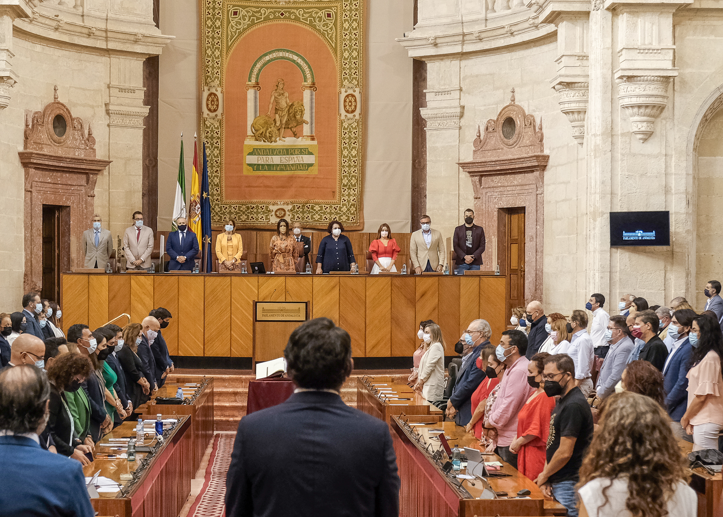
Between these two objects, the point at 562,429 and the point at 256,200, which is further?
the point at 256,200

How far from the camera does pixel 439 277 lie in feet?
45.5

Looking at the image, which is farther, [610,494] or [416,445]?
[416,445]

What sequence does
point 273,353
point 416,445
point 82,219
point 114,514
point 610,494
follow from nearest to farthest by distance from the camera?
point 610,494 → point 114,514 → point 416,445 → point 273,353 → point 82,219

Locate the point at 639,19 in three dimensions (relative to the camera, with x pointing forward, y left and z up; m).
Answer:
(12.46, -3.32, 2.85)

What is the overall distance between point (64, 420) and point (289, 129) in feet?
40.4

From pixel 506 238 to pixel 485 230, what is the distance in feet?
1.41

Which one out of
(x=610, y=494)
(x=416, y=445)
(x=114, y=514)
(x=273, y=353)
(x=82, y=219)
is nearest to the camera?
(x=610, y=494)

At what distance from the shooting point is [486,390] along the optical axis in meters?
8.43

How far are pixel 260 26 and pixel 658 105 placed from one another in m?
7.68

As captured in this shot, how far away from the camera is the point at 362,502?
2864 mm

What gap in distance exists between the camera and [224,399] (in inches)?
507

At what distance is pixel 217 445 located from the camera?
1140 centimetres

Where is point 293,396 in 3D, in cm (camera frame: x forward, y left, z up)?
(302, 20, -40)

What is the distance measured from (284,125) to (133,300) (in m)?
5.31

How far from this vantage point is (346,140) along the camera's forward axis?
17672 millimetres

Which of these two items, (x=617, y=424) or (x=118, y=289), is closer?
(x=617, y=424)

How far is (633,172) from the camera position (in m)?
12.7

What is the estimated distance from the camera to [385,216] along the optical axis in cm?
1760

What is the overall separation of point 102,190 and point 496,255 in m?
6.32

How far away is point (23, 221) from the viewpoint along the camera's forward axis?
14.7 m

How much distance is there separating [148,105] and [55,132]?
2059mm

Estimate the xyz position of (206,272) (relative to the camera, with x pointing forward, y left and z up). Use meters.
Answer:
(14.81, 2.22, -0.20)
